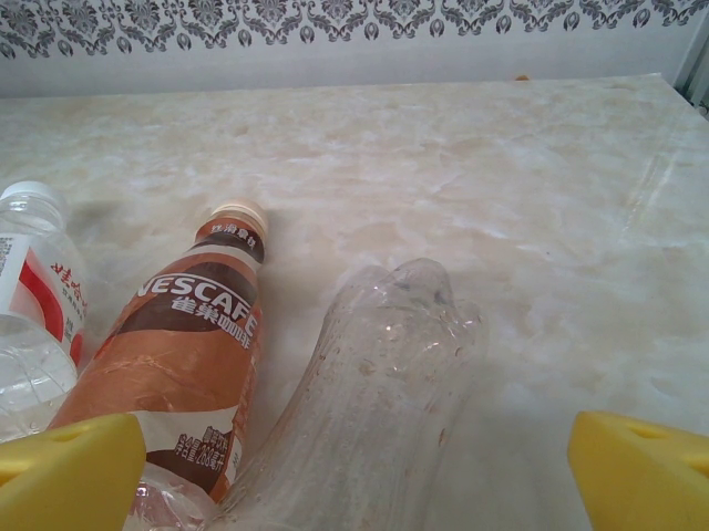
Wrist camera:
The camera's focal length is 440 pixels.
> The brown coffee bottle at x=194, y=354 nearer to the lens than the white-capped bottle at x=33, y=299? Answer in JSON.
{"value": true}
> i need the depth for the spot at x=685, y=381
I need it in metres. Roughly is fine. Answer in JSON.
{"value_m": 0.18}
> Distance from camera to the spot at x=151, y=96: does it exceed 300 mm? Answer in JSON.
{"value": true}
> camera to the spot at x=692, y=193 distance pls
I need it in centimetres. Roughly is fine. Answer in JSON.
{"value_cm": 27}
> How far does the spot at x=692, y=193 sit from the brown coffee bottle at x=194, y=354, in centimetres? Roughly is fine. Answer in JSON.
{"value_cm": 31}
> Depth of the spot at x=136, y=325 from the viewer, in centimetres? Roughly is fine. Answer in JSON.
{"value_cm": 15}
